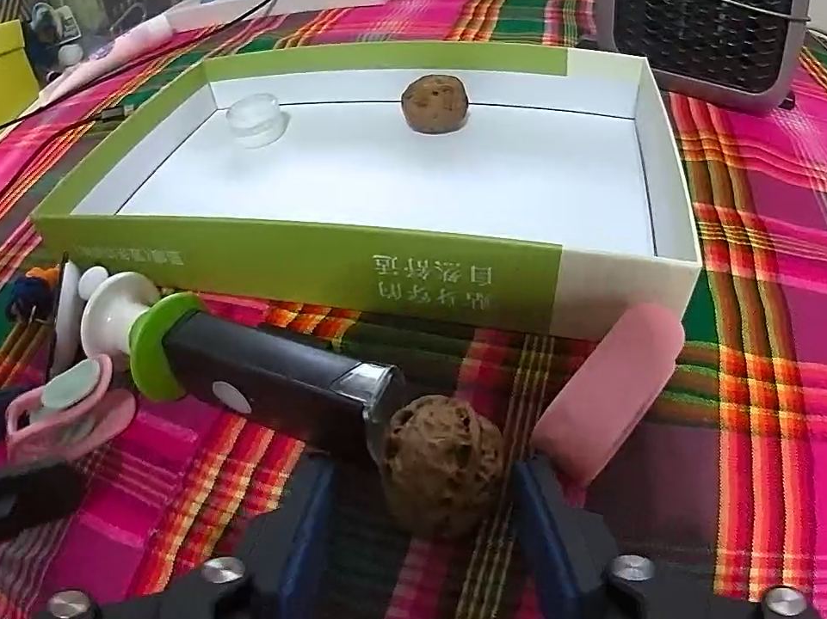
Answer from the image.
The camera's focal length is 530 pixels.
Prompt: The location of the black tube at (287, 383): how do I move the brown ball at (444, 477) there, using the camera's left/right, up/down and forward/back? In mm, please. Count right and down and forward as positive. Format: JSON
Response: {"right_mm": -37, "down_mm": -18, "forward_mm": 18}

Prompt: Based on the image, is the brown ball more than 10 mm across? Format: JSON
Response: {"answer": true}

